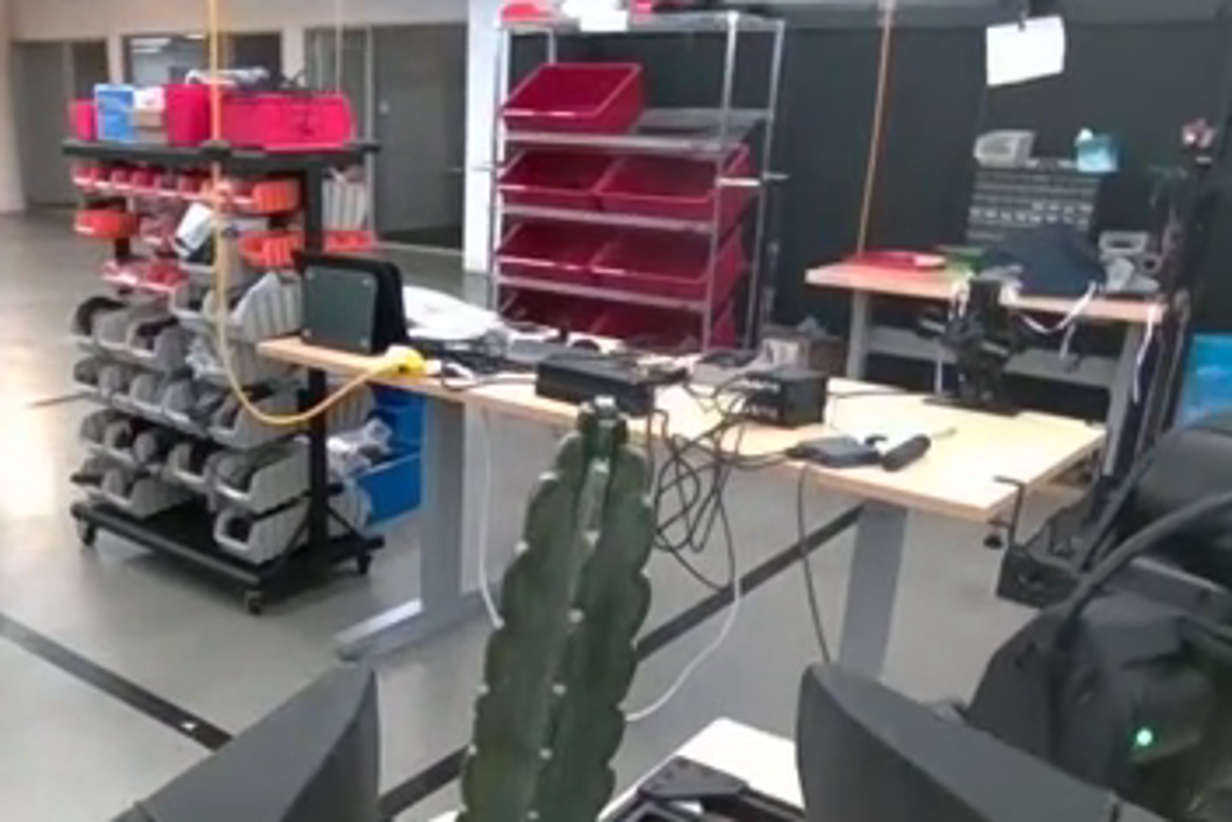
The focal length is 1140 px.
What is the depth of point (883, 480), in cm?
194.8
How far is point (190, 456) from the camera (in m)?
3.489
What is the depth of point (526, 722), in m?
0.473
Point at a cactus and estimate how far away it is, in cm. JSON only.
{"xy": [572, 592], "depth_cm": 45.0}
